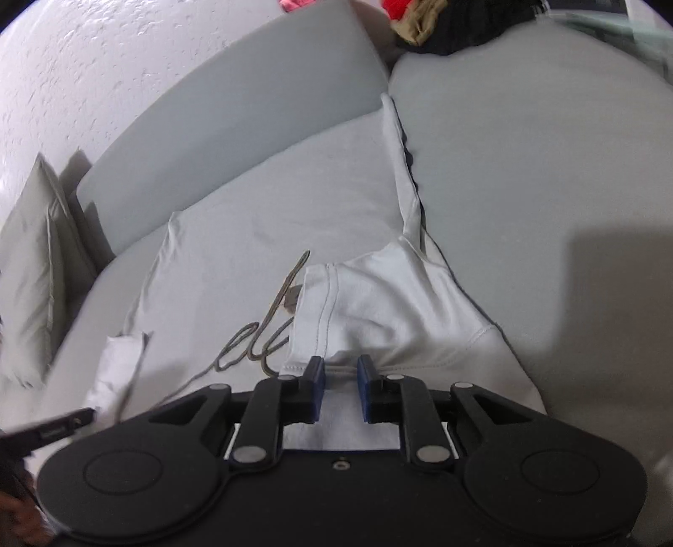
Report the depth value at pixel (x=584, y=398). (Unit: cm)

8.5 centimeters

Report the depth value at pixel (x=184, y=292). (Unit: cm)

32.0 centimeters

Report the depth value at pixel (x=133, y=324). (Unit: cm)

34.1 centimeters

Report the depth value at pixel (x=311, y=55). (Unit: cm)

38.7 centimeters

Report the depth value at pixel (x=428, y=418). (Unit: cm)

7.1 centimeters

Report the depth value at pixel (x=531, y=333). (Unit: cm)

11.2 centimeters

